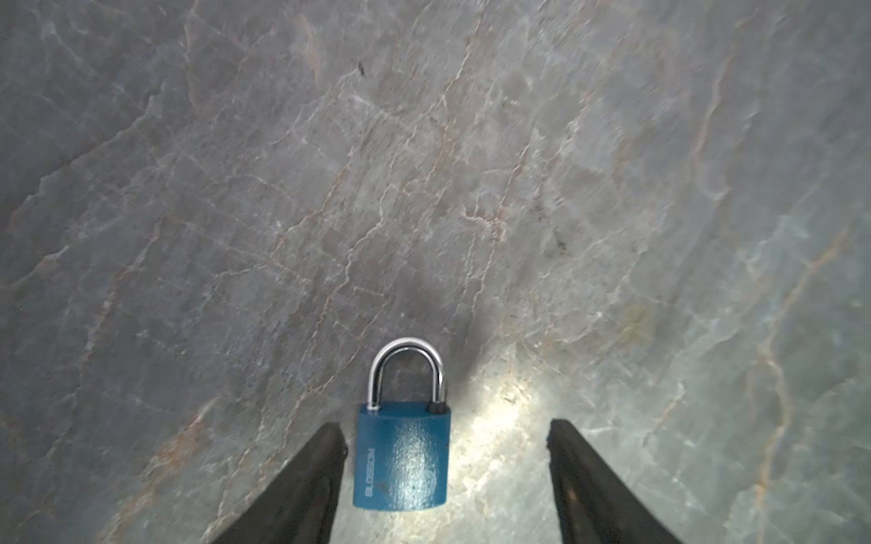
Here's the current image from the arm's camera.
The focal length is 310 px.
If your eyes travel down the frame, which of the blue padlock or the steel shackle is the final one they meet?
The blue padlock.
If a level laser beam moves upward across the image from its bottom, which of the blue padlock or the steel shackle does it cross first?
The blue padlock.
